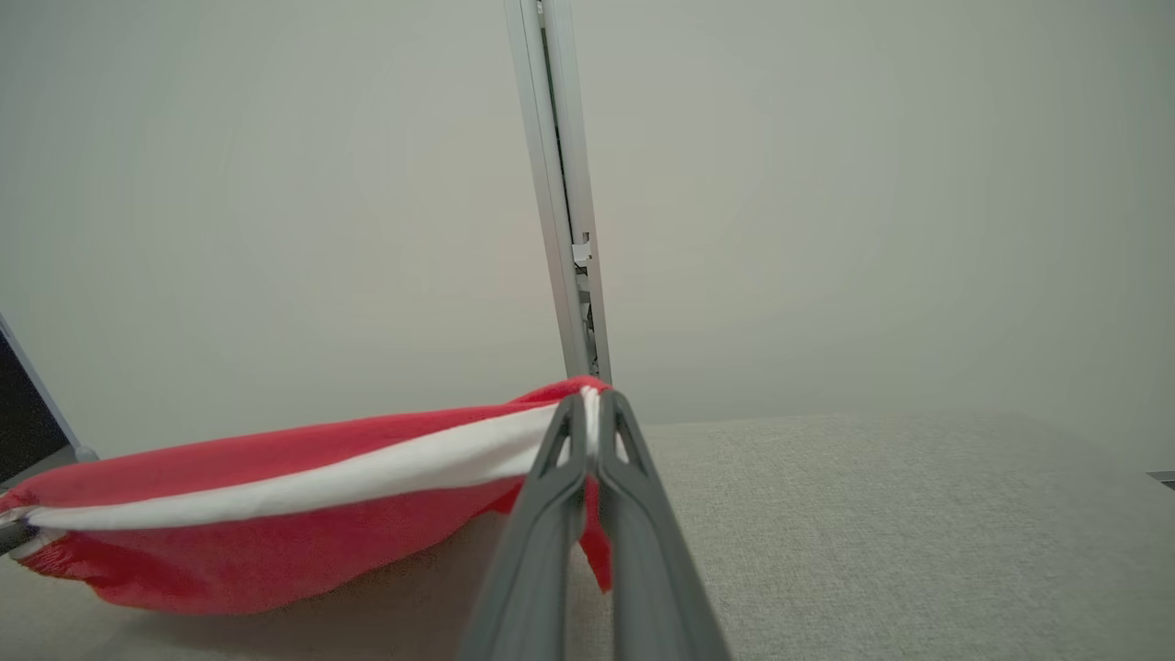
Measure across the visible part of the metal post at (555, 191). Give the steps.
True span ≈ 7.1 cm
Edges: (536, 194), (590, 186)
Span in the image = √((590 - 536)² + (194 - 186)²) = 55 px
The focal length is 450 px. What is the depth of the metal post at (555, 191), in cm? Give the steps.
Distance from the camera = focal length × true span / span in the image = 450 × 7.1 / 55 = 58.1 cm
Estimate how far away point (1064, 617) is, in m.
0.188
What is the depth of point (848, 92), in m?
0.512
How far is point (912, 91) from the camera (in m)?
0.502
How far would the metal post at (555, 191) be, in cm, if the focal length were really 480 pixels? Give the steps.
Distance from the camera = focal length × true span / span in the image = 480 × 7.1 / 55 = 62.0 cm
